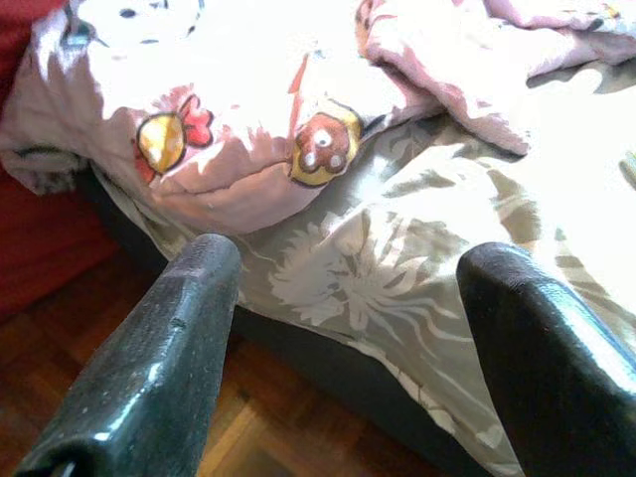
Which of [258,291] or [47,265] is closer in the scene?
[258,291]

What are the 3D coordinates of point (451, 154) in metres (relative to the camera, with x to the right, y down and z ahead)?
(0.120, -0.076, 0.366)

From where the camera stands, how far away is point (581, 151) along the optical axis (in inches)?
15.49

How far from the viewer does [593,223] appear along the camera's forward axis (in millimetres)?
331

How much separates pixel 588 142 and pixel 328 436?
0.537 meters

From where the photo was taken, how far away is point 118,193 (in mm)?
574

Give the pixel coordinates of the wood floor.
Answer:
(60, 348)

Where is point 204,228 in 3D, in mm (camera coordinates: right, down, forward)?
(-119, -9, 410)

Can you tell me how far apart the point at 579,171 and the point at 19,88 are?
0.666m

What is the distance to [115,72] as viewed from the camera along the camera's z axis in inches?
17.45

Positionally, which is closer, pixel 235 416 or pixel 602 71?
pixel 602 71

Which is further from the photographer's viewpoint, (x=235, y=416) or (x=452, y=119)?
(x=235, y=416)

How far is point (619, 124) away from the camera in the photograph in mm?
424

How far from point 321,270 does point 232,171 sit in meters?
0.126

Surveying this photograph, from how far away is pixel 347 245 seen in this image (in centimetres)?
35.7

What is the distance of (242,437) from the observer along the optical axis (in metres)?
0.635

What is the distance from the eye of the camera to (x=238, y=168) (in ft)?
1.115

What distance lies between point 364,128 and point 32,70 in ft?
1.449
